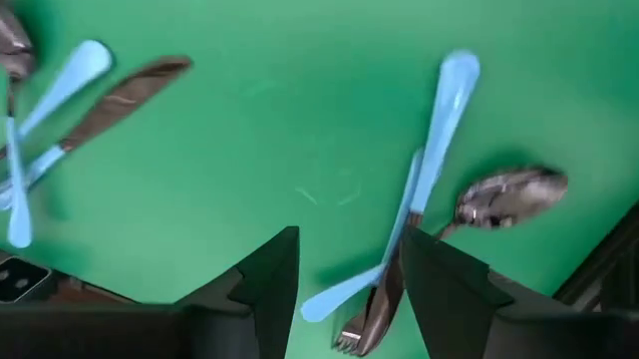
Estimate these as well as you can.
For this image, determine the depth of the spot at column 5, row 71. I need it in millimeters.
It's about 238 mm away.

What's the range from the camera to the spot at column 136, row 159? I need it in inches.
About 9.9 in from the camera.

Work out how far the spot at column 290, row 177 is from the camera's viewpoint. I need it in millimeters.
Around 235 mm.

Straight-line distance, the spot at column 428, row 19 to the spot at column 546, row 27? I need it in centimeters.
Looks like 6.2 cm.

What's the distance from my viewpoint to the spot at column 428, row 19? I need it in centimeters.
18.2 cm.

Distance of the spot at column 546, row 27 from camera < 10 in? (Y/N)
Y.

